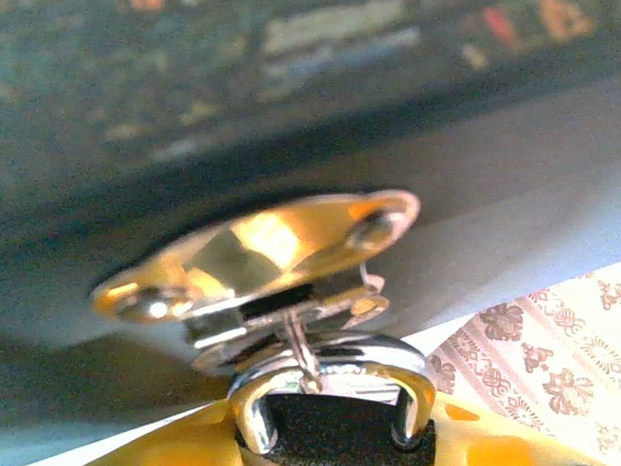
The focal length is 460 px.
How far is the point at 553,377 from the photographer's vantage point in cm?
64.3

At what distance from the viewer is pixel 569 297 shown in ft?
2.16

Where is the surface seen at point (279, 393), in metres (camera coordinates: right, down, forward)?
(-0.005, 0.025, 0.070)

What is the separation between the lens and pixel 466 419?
0.07m

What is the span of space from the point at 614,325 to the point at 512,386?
167mm

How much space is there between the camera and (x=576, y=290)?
0.66 metres

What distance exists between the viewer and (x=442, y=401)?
81 millimetres

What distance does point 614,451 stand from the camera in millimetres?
580

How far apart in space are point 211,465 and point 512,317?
719 millimetres

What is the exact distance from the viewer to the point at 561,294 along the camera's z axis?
665 mm

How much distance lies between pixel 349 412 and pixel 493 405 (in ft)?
2.31

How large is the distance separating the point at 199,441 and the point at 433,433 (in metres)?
0.04

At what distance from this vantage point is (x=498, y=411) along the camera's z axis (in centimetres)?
67.2

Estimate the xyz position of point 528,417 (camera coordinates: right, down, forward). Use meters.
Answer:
(0.320, 0.270, 0.647)

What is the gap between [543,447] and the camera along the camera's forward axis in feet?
0.21

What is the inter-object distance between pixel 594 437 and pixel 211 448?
2.324ft

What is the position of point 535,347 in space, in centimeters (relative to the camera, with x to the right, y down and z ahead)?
(33.8, 17.2, 66.6)
